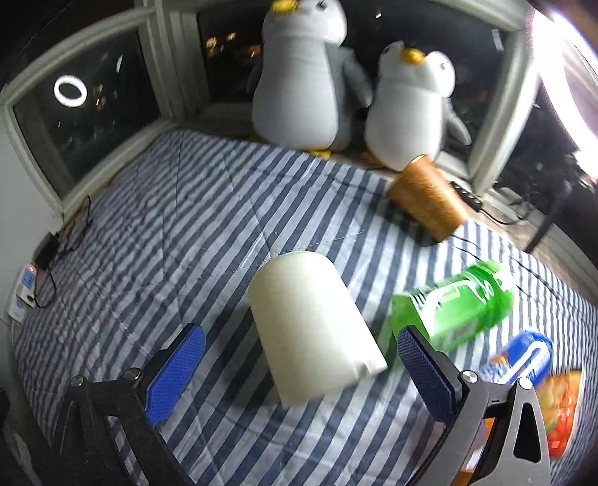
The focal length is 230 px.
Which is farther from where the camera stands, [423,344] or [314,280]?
[314,280]

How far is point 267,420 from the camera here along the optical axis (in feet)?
0.51

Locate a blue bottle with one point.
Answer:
(523, 359)

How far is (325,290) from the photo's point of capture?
14.4 centimetres

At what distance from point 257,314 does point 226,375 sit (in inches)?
2.92

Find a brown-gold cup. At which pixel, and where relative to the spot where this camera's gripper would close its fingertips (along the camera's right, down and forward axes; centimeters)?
[426, 197], offset (13.3, -10.2, 8.3)

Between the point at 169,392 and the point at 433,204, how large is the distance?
0.26 m

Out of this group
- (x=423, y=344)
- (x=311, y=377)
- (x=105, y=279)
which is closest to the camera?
(x=423, y=344)

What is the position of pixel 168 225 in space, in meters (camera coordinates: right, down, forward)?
(-0.176, -0.046, 0.269)

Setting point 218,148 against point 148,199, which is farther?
point 218,148

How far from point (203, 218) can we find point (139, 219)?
0.11 meters

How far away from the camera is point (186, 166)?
33.4 centimetres

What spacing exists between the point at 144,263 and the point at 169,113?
50.8 cm

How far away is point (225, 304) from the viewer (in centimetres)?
21.2

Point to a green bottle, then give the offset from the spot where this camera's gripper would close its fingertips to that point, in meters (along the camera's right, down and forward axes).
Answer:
(459, 303), offset (0.122, -0.003, 0.015)

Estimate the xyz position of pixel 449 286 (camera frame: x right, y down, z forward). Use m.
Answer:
(0.119, 0.021, 0.155)

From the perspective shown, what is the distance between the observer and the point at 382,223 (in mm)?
259

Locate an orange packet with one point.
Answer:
(561, 407)

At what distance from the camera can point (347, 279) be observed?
223mm

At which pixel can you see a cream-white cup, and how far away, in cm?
(314, 325), 13.0 cm

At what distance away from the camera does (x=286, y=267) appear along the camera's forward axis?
0.15 metres

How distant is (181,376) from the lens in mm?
83
